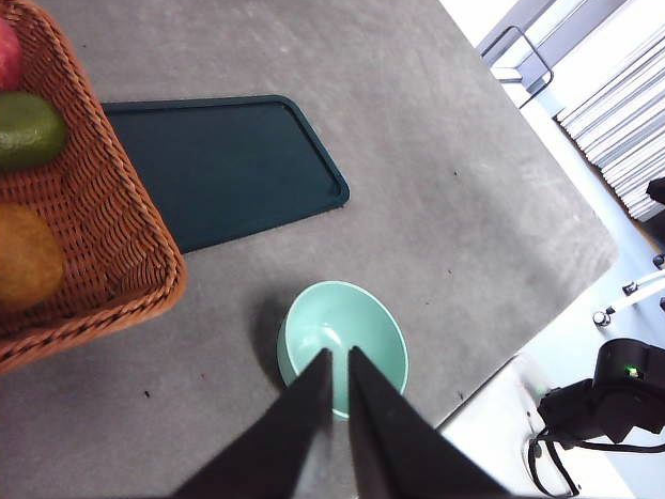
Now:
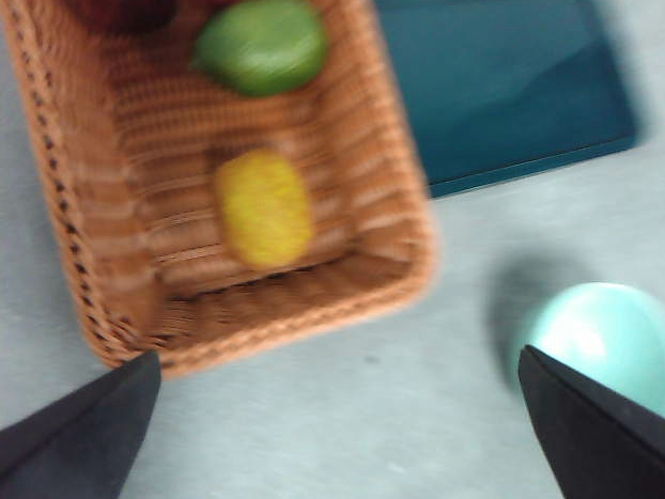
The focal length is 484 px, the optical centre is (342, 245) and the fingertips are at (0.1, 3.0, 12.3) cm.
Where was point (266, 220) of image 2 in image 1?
[13, 255]
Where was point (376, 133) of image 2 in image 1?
[117, 187]
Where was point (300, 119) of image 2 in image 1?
[50, 193]
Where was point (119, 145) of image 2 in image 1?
out of view
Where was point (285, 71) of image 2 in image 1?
[26, 144]
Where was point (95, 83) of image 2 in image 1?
out of view
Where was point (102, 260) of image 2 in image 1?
out of view
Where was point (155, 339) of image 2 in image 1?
out of view
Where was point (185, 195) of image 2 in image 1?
out of view
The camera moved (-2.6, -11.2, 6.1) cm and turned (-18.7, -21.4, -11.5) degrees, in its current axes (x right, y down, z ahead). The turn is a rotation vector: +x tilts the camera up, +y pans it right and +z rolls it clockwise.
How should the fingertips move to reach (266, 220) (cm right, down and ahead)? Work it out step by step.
In image 1: (13, 255)
Lens distortion: small
With the camera's turn undone = (13, 255) rotated by (18.7, 21.4, 11.5) degrees = (239, 59)
Parallax in y = 59 - 220 = -161 px
Pixels from centre = 59 - 245 = -186 px
Depth = (focal length · move down - pixels from centre · move ahead) / parallax = (484 · (-11.2) - (-186) · 6.1) / (-161) = (-5420.8 - (-1134.6)) / (-161) = -4286.2 / (-161) = 26.6 cm
Right of the camera = (x - centre x) · depth / focal length = (266 - 342) · 26.6 / 484 = -4.2 cm
Down from the camera = (y - centre y) · depth / focal length = (220 - 245) · 26.6 / 484 = -1.4 cm
Offset = (right, down, depth) - fingertips = (-4.2, -1.4, 26.6) - (0.1, 3.0, 12.3) = (-4.3, -4.4, 14.3) cm
If I closed now, would that point be between the fingertips? no
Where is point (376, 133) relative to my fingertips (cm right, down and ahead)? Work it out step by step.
In image 1: (117, 187)
Lens distortion: small
With the camera's turn undone = (117, 187) rotated by (18.7, 21.4, 11.5) degrees = (332, -1)
Parallax in y = -1 - 133 = -134 px
Pixels from centre = -1 - 245 = -246 px
Depth = (focal length · move down - pixels from centre · move ahead) / parallax = (484 · (-11.2) - (-246) · 6.1) / (-134) = (-5420.8 - (-1500.6)) / (-134) = -3920.2 / (-134) = 29.3 cm
Right of the camera = (x - centre x) · depth / focal length = (376 - 342) · 29.3 / 484 = 2.1 cm
Down from the camera = (y - centre y) · depth / focal length = (133 - 245) · 29.3 / 484 = -6.8 cm
Offset = (right, down, depth) - fingertips = (2.1, -6.8, 29.3) - (0.1, 3.0, 12.3) = (2.0, -9.8, 17.0) cm
If I closed now, would that point be between the fingertips? no
